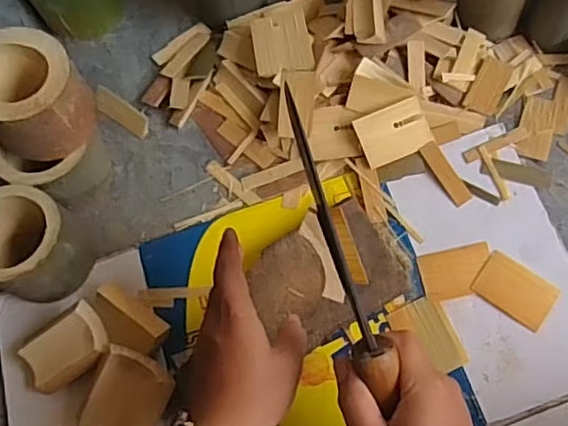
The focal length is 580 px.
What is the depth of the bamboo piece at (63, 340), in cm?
52.0
